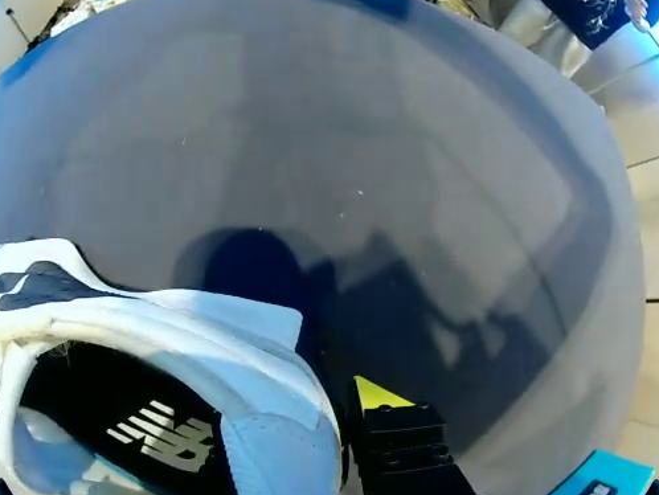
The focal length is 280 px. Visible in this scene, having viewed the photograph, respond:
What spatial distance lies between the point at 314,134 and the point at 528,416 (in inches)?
11.49

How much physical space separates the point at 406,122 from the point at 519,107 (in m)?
0.166

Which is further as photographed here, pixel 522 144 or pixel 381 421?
pixel 522 144

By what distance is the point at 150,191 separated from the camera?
0.465 ft

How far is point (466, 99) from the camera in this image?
0.203 metres

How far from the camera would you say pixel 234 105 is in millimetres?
161

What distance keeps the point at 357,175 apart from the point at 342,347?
0.337 feet

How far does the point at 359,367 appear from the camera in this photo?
15.0 cm

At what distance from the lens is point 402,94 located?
18.8 centimetres

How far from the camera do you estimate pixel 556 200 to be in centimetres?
21.2

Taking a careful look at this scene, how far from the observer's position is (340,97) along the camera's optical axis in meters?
0.176

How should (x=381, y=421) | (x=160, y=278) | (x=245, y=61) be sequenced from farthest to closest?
(x=245, y=61) > (x=160, y=278) > (x=381, y=421)

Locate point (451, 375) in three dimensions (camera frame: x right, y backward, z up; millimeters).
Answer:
(83, -161, -84)

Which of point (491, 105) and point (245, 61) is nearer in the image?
point (245, 61)

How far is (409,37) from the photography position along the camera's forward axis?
0.206 m

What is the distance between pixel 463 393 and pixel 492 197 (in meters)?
0.148

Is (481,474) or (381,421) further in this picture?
(481,474)

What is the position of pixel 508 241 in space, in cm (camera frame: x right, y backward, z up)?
(14.0, -18.7, 0.7)

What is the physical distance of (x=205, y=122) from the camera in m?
0.155

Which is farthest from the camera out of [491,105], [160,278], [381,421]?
[491,105]

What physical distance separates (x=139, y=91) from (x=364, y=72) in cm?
17.1

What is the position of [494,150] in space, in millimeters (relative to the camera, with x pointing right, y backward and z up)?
(140, -200, 86)

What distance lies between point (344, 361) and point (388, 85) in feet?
0.648
